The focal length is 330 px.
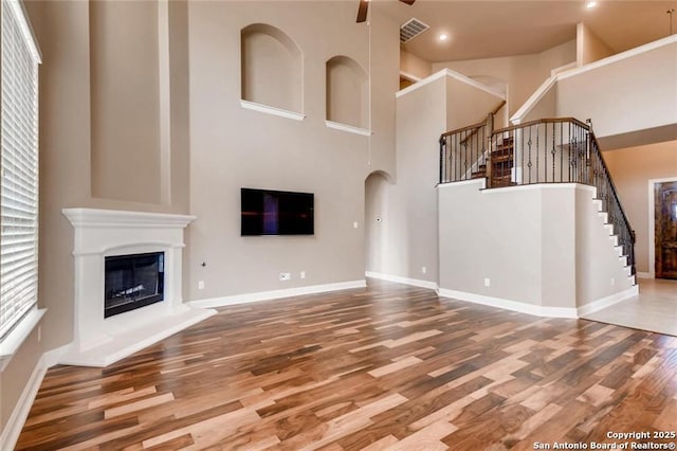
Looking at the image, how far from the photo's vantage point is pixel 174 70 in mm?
4613

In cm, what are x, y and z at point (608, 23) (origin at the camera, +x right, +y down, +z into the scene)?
(577, -430, 714)

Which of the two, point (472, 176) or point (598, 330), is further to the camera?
point (472, 176)

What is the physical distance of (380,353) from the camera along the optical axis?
10.5 ft

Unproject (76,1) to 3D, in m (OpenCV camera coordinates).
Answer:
(-2.53, -2.16, 3.24)

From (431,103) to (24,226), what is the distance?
6.44 meters

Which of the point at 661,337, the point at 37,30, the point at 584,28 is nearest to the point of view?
the point at 37,30

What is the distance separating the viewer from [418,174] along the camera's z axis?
6.98 metres

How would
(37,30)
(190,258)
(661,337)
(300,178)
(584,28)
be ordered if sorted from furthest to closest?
(584,28), (300,178), (190,258), (661,337), (37,30)

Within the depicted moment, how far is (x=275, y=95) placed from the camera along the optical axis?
604 cm

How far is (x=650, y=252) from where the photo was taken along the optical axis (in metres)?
7.90

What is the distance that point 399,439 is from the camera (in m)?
1.90

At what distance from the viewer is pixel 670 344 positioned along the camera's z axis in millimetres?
3445

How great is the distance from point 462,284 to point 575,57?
6.47 meters

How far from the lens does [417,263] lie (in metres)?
7.02

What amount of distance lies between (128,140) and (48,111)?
3.71 ft

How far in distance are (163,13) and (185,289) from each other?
12.5 feet

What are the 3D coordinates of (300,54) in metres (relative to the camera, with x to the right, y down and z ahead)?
(-0.68, -3.11, 6.10)

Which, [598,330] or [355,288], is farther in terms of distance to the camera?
[355,288]

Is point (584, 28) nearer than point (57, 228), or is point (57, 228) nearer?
point (57, 228)

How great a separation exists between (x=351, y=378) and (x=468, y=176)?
202 inches

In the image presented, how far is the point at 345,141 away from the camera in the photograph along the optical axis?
262 inches

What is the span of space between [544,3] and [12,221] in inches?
348
